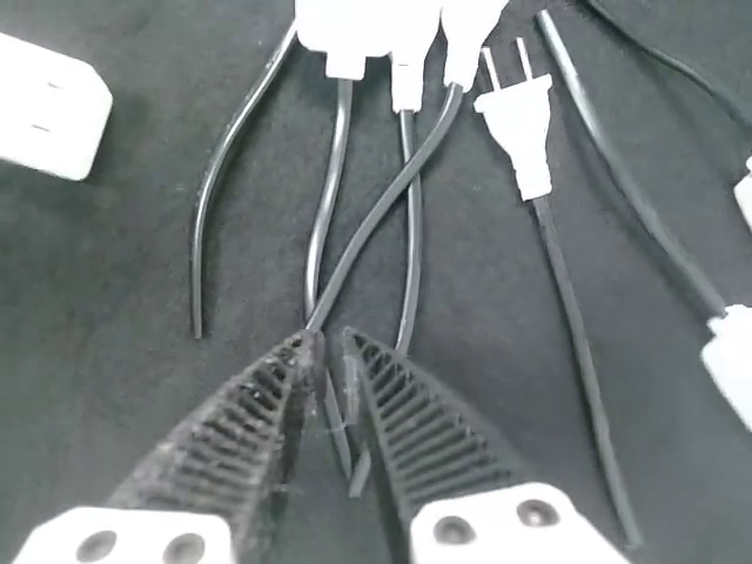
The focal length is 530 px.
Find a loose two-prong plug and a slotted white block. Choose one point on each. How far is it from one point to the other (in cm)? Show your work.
Loose two-prong plug: pixel (519, 118), depth ≈ 18.0 cm
Slotted white block: pixel (47, 105), depth ≈ 14.0 cm
Difference in the image plane ≈ 13.5 cm
Depth difference = 18.0 - 14.0 = 4.0 cm
Total distance = sqrt(difference in the image plane^2 + depth difference^2) = sqrt(13.5^2 + 4.0^2) = 14.1 cm
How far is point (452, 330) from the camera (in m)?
0.183
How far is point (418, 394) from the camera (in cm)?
10.5
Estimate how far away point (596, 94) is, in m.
0.193
